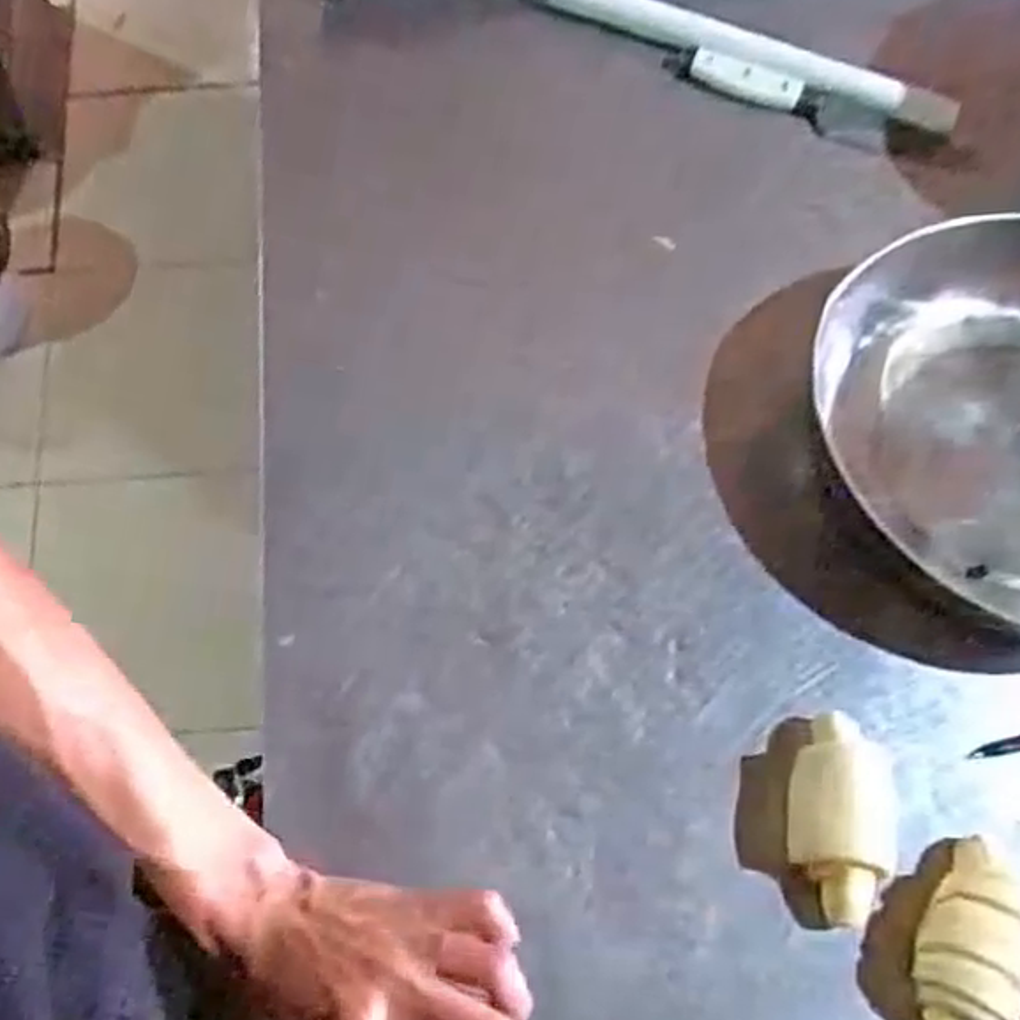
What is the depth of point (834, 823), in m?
0.49
